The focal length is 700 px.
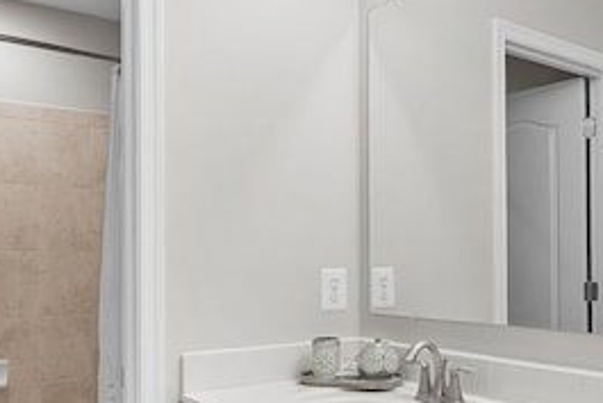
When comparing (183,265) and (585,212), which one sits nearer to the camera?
(585,212)

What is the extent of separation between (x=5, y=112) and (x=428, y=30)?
2.01 m

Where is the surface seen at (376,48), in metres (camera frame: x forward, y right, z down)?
(2.02, 0.22, -0.43)

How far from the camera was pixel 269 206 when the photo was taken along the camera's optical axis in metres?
1.90

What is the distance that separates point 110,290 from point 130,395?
82 cm

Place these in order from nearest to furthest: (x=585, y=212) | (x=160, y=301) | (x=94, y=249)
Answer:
(x=585, y=212), (x=160, y=301), (x=94, y=249)

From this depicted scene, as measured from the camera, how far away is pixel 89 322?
10.6ft

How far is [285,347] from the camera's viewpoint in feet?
6.18

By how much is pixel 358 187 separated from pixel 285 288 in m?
0.38

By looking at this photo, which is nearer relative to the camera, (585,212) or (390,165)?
(585,212)

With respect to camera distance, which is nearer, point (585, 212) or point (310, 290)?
point (585, 212)

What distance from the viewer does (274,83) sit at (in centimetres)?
193

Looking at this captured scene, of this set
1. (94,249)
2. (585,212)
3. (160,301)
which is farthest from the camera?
(94,249)

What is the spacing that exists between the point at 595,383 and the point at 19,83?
2.70 metres

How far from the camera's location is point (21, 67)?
321 cm

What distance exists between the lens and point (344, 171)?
2.04 m

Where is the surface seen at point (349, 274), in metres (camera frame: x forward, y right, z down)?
(2.03, 0.15, 0.22)

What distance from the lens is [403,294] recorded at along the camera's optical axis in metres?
1.90

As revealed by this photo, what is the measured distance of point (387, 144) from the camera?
1.97 metres

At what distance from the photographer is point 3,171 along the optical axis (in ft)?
10.3

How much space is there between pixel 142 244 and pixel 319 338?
1.77ft

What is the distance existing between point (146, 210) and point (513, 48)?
3.10ft

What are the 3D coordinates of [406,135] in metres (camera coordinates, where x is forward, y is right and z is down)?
(1.92, 0.30, -0.18)
